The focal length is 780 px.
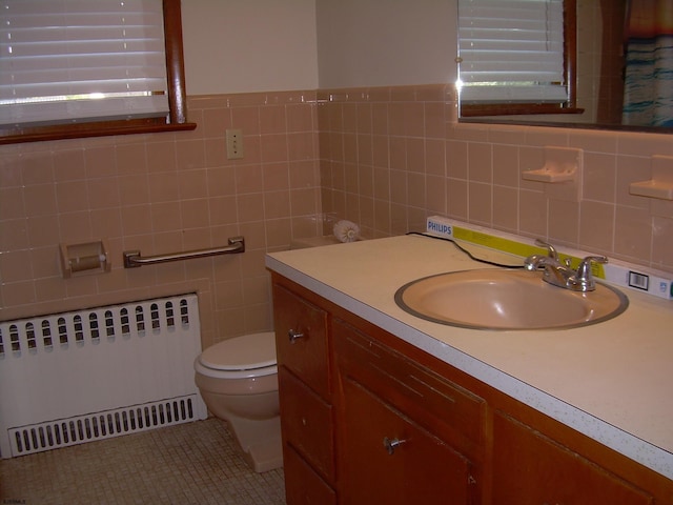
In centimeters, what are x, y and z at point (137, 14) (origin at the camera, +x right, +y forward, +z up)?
(-70, 271, 83)

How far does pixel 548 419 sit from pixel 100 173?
206cm

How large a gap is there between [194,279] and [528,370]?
1964 millimetres

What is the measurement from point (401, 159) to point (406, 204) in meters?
0.15

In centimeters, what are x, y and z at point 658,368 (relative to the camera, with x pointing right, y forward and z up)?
(49, 118, -18)

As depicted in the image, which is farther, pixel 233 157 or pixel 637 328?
pixel 233 157

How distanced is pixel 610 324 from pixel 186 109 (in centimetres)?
190

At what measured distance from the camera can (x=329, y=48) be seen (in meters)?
2.90

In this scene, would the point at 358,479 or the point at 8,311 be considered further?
the point at 8,311

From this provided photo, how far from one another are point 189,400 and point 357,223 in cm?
97

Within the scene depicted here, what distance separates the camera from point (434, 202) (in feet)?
7.66

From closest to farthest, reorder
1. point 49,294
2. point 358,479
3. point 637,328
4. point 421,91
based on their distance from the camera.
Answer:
point 637,328, point 358,479, point 421,91, point 49,294

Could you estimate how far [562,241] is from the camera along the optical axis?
6.05 ft

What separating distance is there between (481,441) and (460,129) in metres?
1.11

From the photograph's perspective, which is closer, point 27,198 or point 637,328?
point 637,328

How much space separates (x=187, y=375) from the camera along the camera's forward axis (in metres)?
3.02

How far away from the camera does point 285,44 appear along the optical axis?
296 cm

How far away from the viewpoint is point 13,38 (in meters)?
2.56

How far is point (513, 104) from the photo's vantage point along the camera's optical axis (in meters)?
2.03

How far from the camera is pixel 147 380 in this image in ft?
9.70

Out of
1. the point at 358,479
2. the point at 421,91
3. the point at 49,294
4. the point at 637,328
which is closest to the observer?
the point at 637,328

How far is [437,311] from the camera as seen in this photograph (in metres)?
1.70

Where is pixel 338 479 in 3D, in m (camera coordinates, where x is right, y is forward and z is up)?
(0.00, 1.89, -0.55)
